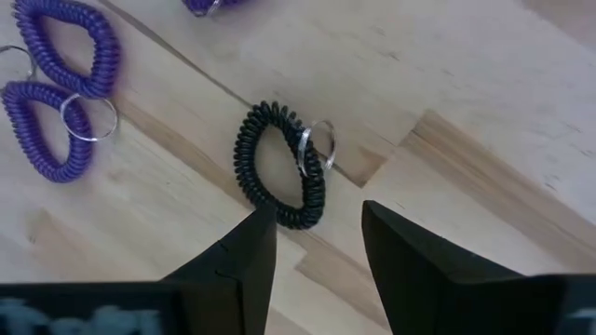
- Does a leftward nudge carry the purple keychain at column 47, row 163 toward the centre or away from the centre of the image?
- away from the centre
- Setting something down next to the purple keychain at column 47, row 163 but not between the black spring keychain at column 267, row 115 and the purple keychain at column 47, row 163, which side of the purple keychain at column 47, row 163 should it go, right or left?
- left
